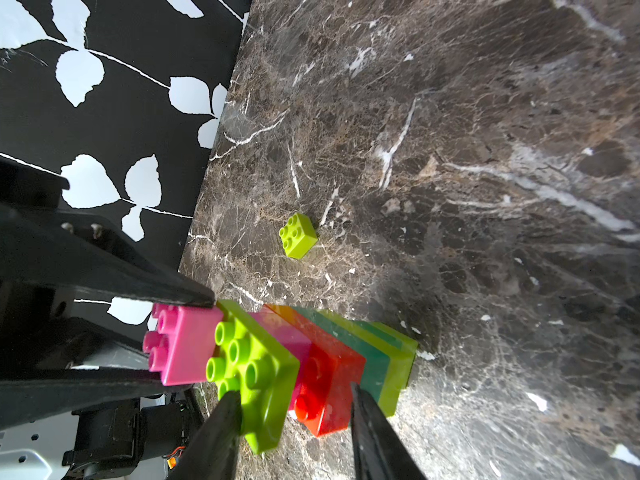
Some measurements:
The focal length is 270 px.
Is the separation between the lime lego brick near (x=253, y=365) and the tool tip below 0.0084 m?
Answer:
no
